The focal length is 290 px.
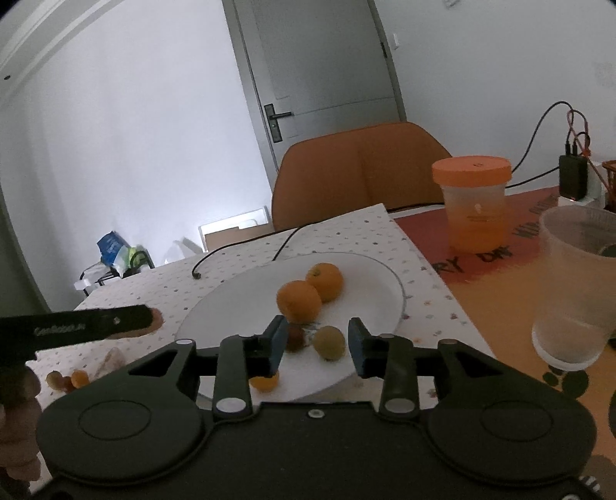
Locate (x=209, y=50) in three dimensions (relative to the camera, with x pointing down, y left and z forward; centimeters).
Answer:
(-122.1, 64.5, 130.0)

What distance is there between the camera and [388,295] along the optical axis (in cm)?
22.8

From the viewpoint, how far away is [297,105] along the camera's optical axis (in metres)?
1.460

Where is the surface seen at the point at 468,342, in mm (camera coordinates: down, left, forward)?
(66, -113, 188)

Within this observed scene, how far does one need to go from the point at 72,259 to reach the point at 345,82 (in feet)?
8.057

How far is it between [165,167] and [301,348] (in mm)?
1753

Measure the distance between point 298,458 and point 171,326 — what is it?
336 mm

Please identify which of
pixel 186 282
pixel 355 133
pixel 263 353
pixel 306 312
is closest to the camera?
pixel 263 353

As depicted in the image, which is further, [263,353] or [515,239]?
[515,239]

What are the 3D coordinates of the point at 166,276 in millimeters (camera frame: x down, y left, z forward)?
(40, 282, 483)

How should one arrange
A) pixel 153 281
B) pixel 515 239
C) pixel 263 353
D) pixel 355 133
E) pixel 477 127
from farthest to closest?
pixel 477 127, pixel 355 133, pixel 153 281, pixel 515 239, pixel 263 353

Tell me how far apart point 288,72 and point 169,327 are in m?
1.545

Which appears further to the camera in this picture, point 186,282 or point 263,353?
point 186,282

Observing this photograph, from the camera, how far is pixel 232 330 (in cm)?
27.0

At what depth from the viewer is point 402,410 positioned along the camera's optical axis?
0.179 ft

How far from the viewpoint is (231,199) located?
167.7 centimetres

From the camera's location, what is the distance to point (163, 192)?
1.627m

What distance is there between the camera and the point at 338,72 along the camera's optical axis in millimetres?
1392

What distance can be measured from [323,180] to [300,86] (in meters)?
1.078

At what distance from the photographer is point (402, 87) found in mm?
1384

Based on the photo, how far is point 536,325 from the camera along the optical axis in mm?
169

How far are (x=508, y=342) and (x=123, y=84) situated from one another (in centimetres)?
218.0
